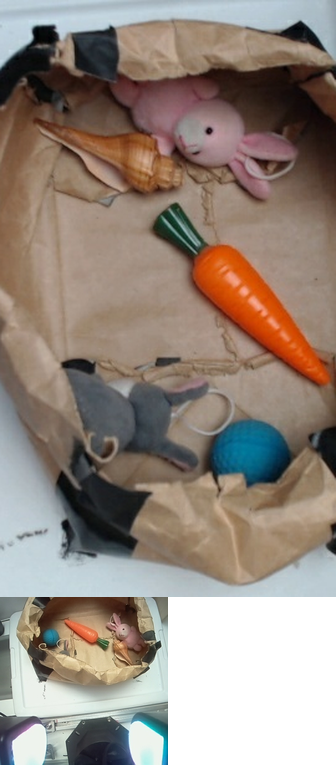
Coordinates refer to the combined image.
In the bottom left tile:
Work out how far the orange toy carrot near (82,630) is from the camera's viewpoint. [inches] ~11 inches.
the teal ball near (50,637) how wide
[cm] ~4 centimetres.
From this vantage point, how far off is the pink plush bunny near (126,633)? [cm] ~26 centimetres.
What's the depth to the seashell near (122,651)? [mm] ~266 millimetres.
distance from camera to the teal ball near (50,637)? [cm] ~27 centimetres.
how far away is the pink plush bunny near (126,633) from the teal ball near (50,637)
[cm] ~18 centimetres.
